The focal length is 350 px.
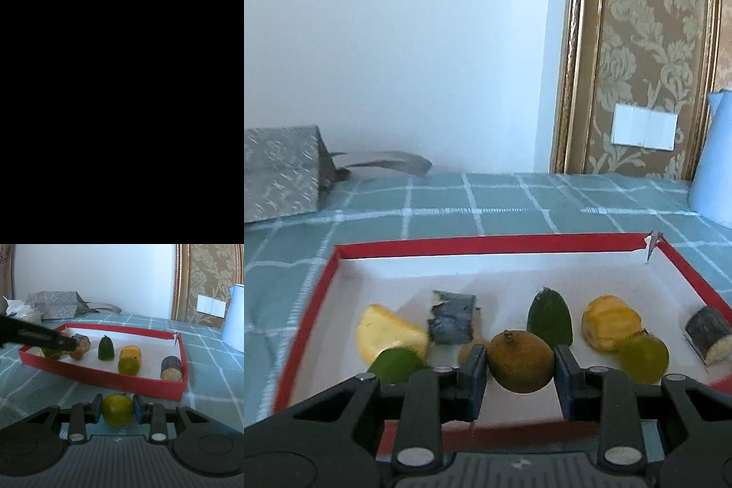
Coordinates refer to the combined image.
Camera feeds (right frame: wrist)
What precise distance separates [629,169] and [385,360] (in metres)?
0.718

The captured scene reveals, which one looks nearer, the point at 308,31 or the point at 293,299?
the point at 293,299

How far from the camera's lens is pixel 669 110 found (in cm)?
69.8

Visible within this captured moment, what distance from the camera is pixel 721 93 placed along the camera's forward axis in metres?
0.456

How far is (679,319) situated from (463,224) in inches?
10.48

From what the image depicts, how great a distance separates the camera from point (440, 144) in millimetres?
740

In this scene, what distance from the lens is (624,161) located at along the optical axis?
2.414 ft

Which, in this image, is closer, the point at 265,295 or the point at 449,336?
the point at 449,336

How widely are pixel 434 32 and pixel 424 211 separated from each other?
0.431m

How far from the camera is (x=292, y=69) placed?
1.950ft

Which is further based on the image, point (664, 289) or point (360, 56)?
point (360, 56)

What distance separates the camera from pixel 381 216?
438mm

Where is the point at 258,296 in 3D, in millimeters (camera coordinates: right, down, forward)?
(-219, 45, 281)

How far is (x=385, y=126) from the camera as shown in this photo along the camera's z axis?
697 millimetres

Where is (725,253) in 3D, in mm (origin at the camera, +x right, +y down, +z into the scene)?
(320, 8, 401)

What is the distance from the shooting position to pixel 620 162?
73.7 centimetres

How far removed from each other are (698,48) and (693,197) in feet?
1.381
